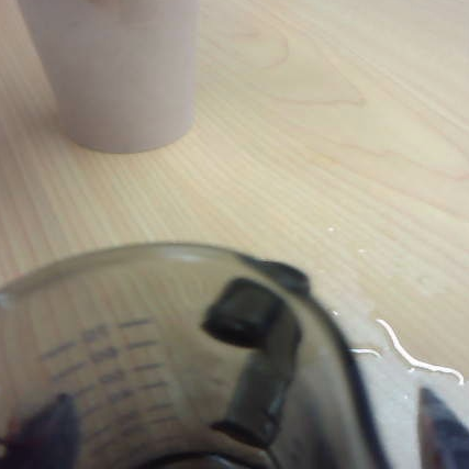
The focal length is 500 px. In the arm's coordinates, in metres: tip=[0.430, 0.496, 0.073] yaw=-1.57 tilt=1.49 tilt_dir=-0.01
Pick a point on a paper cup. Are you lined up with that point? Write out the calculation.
Paper cup: at (124, 52)
Where the gripper would land if lowered vertically: (243, 465)
Gap right in the picture ≈ -0.052 m
Gap up in the picture ≈ 0.109 m
Picture right, in the arm's axes = (cos(yaw), sin(yaw)) = (cos(-1.57), sin(-1.57)) = (0.001, -1.000)
Picture up, in the arm's axes = (-sin(yaw), cos(yaw)) = (1.000, 0.001)
Move = gap right * picture right + gap up * picture up = -0.052 * (0.001, -1.000) + 0.109 * (1.000, 0.001) = (0.109, 0.052) m
Goal = tip + move = (0.430, 0.496) + (0.109, 0.052) = (0.539, 0.548) m
Distance to move = sqrt(0.109^2 + 0.052^2) = 0.121 m
Lined up (within 0.02 m)? 0.121 >= 0.02, so no
